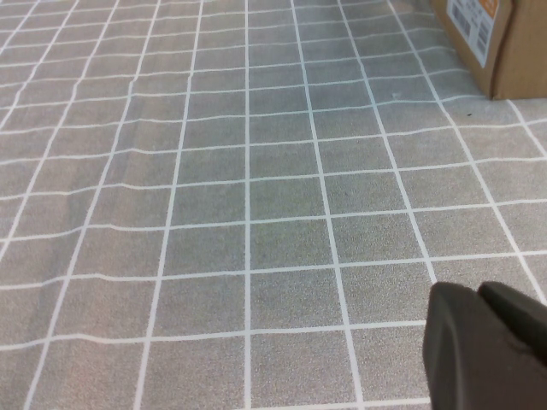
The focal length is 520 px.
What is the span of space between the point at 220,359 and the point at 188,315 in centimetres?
3.2

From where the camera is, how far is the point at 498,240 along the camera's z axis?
28.5 centimetres

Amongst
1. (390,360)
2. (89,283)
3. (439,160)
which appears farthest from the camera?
(439,160)

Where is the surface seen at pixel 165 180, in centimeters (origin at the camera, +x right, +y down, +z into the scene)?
(-7.0, -2.4, 34.3)

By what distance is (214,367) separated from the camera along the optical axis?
0.240 m

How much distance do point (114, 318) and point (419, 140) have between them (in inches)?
8.95

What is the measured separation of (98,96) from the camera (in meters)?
0.427

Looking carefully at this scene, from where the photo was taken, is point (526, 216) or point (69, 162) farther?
point (69, 162)

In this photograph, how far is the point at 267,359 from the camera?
0.241 metres

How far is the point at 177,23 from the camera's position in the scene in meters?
0.524

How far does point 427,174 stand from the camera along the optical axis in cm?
32.9

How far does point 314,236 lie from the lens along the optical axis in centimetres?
29.7

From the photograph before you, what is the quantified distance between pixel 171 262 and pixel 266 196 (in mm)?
75

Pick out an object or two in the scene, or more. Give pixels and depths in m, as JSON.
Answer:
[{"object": "box", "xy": [483, 43], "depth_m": 0.382}]

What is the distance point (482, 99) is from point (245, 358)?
269mm

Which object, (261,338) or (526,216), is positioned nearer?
(261,338)

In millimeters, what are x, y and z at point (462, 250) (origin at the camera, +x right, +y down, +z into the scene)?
(104, 18, 281)

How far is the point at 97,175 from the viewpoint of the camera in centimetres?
35.1
